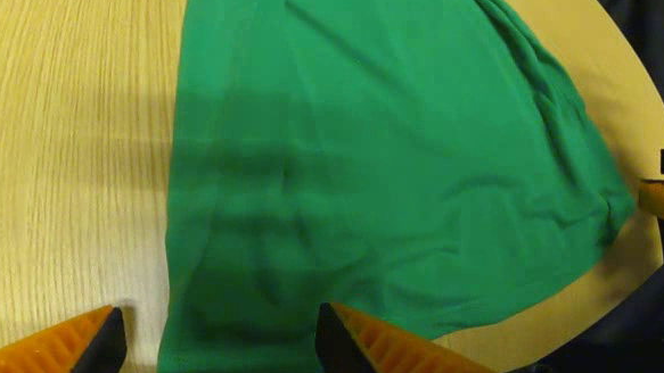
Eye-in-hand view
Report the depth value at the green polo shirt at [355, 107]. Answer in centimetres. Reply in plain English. The distance from the camera to the green polo shirt at [355, 107] is 18.3 cm.
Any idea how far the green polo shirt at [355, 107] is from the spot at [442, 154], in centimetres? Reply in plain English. In the real scene, the green polo shirt at [355, 107] and the spot at [442, 154] are separated by 5.6 cm, point to point.
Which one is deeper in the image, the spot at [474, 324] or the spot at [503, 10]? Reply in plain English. Between the spot at [503, 10] and the spot at [474, 324], the object deeper in the scene is the spot at [503, 10].
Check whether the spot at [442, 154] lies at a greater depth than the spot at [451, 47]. no
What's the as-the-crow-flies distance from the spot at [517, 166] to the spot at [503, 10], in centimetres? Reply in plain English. distance from the spot at [517, 166] to the spot at [503, 10] is roughly 14.7 cm
